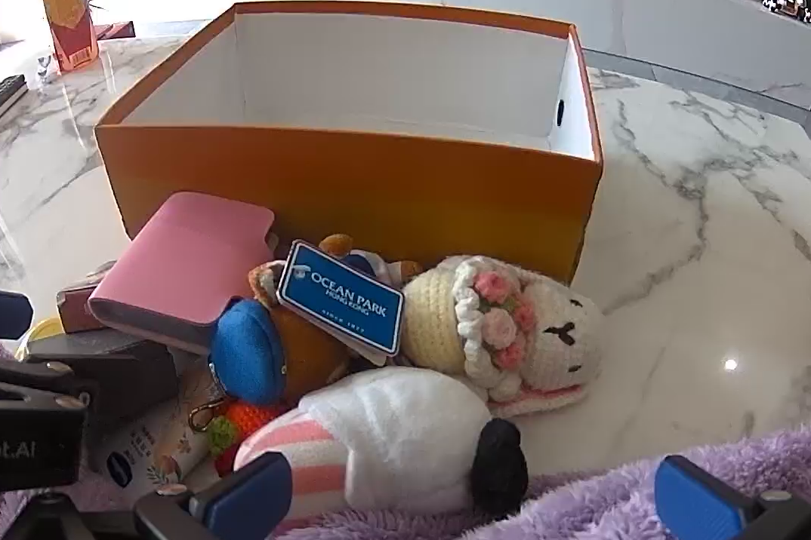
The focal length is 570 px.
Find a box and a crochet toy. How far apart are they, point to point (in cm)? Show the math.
Box: pixel (302, 137), depth ≈ 27.9 cm
Crochet toy: pixel (486, 321), depth ≈ 27.0 cm
Difference in the image plane ≈ 13.8 cm
Depth difference = 27.9 - 27.0 = 0.9 cm
Total distance = √(difference in the image plane² + depth difference²) = √(13.8² + 0.9²) = 13.8 cm
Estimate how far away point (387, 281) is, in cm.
31.2
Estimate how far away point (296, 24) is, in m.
0.42
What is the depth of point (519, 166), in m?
0.28
